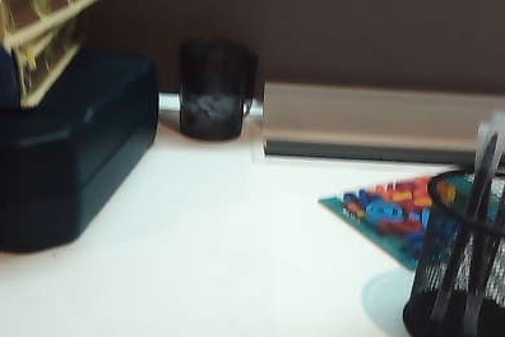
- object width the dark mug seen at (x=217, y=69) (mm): 89
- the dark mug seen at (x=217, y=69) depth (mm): 627
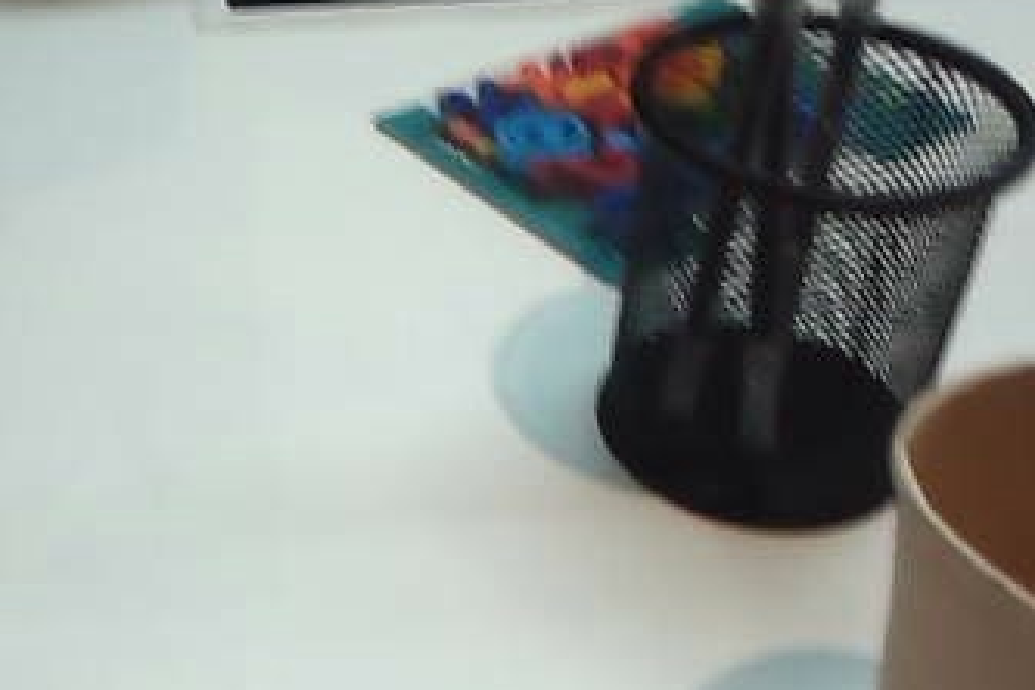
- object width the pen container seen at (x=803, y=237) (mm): 74
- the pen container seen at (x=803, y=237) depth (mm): 298
